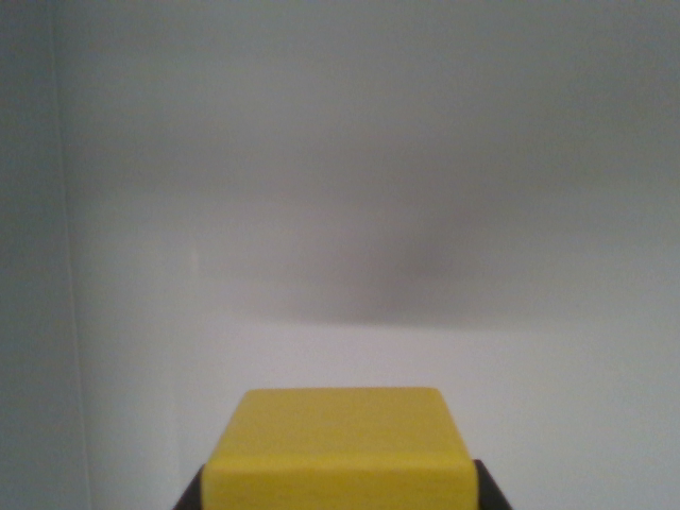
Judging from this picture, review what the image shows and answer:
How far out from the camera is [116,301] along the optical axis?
22.6 centimetres

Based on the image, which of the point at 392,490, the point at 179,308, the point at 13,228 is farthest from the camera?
the point at 179,308

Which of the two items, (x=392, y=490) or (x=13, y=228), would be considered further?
(x=13, y=228)

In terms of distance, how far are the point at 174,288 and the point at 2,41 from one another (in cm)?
9.2

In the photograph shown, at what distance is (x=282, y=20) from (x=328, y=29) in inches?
0.62

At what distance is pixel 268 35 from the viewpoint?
219 mm

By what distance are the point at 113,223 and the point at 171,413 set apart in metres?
0.070

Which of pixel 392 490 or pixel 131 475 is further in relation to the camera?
pixel 131 475

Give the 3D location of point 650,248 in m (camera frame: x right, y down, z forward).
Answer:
(0.106, -0.005, 0.227)

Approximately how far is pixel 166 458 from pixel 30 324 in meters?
0.072

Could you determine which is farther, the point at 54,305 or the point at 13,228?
the point at 54,305

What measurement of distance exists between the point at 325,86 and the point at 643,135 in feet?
0.359

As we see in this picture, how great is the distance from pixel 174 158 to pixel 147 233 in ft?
0.090

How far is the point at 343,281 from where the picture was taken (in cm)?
22.8

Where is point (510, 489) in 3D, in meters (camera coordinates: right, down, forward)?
(0.060, 0.082, 0.235)

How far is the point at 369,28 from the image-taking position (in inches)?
8.64

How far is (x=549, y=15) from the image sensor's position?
0.720ft

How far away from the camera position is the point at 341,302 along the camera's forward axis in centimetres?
22.9

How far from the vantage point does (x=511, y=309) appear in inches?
9.02

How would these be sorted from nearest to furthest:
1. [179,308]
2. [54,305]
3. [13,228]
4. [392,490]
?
1. [392,490]
2. [13,228]
3. [54,305]
4. [179,308]

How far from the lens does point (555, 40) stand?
220 mm

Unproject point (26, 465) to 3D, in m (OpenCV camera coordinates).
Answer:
(-0.092, 0.059, 0.190)

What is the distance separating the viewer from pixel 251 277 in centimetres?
22.8
